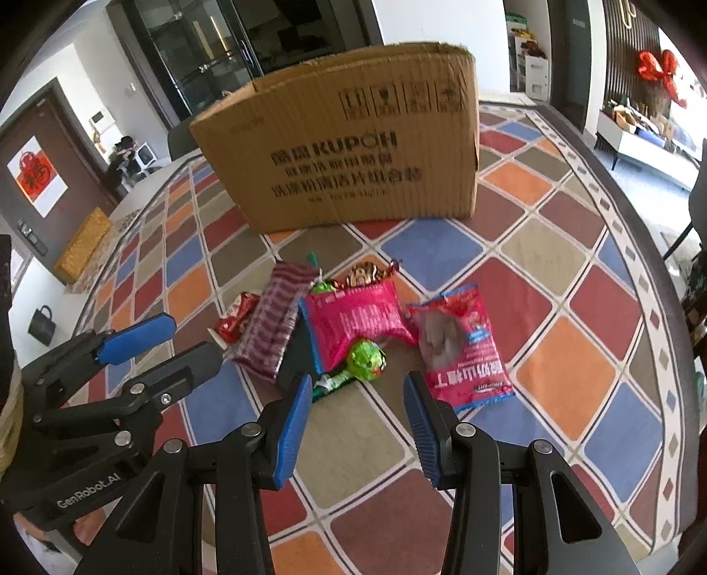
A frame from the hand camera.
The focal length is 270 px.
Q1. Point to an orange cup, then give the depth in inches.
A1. not in frame

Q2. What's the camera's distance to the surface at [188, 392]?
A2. 3.9 inches

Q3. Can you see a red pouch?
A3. yes

